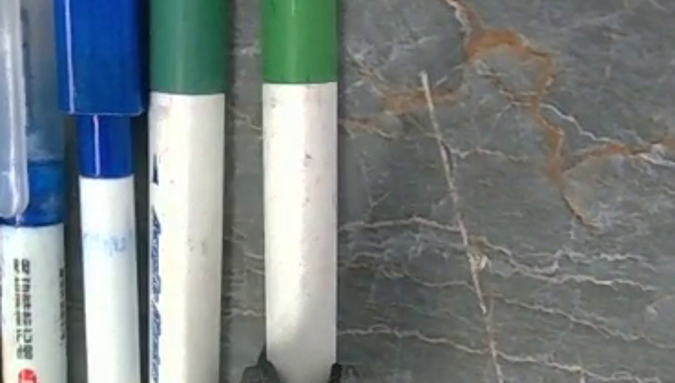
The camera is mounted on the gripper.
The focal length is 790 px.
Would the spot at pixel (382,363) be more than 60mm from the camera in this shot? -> Yes
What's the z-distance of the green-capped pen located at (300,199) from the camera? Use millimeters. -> ~136mm
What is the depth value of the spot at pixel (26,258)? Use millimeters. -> ~131mm
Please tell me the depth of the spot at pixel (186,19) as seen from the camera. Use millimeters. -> ~128mm
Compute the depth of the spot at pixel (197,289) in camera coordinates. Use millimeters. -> ~138mm
